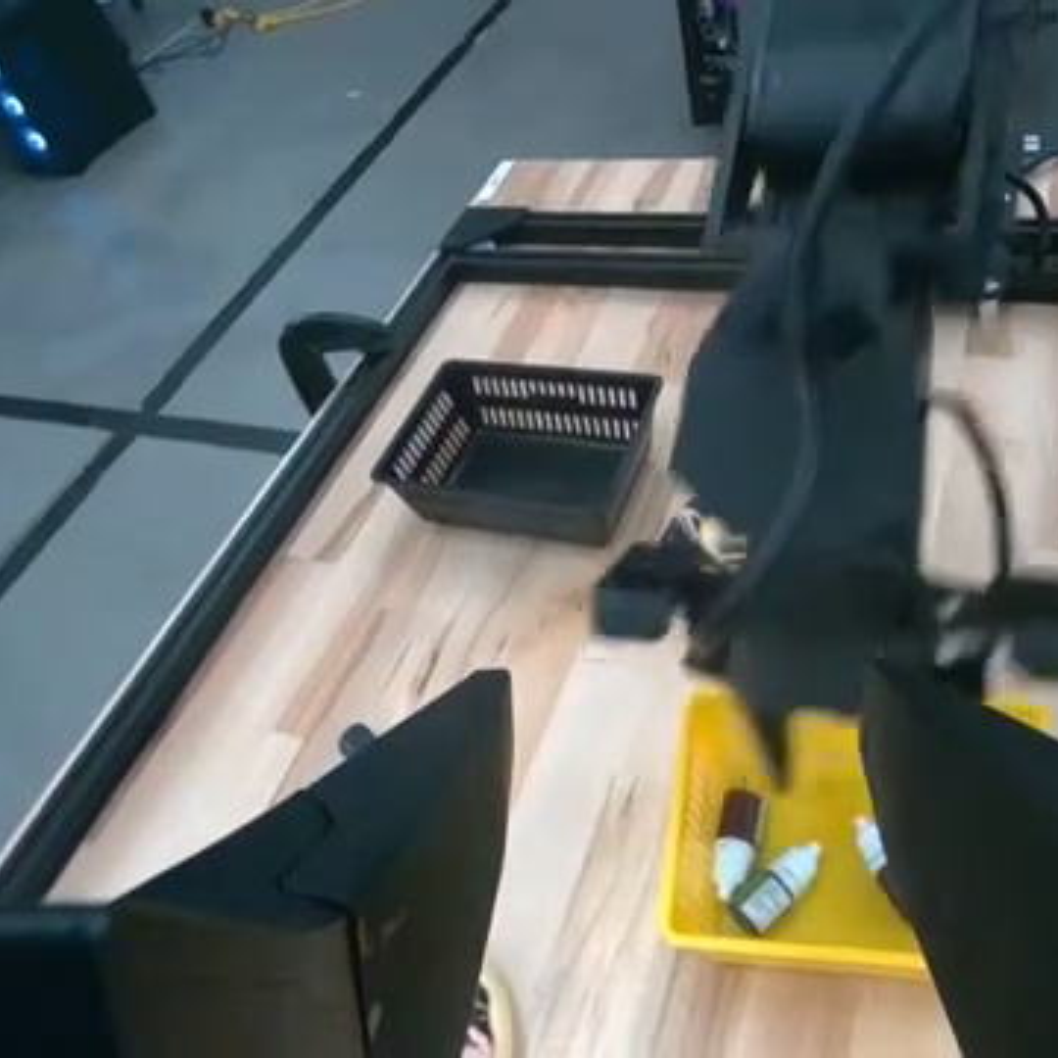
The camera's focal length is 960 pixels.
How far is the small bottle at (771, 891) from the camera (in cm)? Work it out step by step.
Real size ~ 5.1 cm
Endpoints: (739, 924), (818, 845)
Size in pixels = sqrt((818 - 739)**2 + (924 - 845)**2) = 112 px
Distance = focal length * real size / size in pixels = 960 * 5.1 / 112 = 43.7 cm
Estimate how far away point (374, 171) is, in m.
2.99
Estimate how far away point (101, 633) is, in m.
1.87
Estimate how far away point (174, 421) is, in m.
2.30
